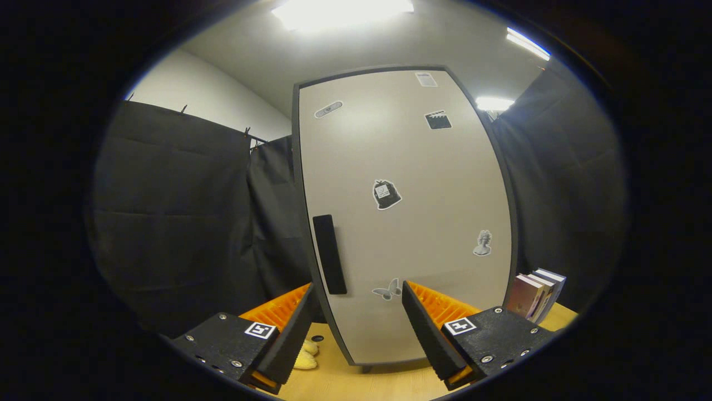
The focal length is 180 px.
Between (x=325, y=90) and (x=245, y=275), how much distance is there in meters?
1.20

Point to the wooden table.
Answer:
[367,384]

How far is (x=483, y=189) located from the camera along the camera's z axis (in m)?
0.25

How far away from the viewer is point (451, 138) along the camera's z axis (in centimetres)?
26.3

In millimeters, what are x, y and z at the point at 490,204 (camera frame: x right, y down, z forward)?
(219, -6, 250)

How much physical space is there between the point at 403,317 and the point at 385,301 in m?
0.05

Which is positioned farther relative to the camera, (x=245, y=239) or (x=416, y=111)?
(x=245, y=239)

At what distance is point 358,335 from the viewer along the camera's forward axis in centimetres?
25.8

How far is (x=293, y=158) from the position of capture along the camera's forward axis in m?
0.29

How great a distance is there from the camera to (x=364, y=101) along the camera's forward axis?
28.6cm

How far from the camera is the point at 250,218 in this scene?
109.5 cm

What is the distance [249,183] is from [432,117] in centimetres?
125.8

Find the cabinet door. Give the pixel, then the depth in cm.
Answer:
[401,216], 26.8 cm

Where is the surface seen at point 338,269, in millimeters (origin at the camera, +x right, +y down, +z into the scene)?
(-32, 103, 252)

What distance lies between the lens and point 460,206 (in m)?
0.26

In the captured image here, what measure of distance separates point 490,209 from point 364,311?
0.946ft

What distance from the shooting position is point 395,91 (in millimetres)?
280

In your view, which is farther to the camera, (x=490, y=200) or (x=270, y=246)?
(x=270, y=246)
